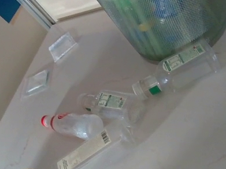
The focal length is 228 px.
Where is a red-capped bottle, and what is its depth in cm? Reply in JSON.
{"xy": [70, 124], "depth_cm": 49.5}
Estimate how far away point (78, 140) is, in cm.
53.8
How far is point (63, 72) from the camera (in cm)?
71.4
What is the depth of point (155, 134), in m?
0.436
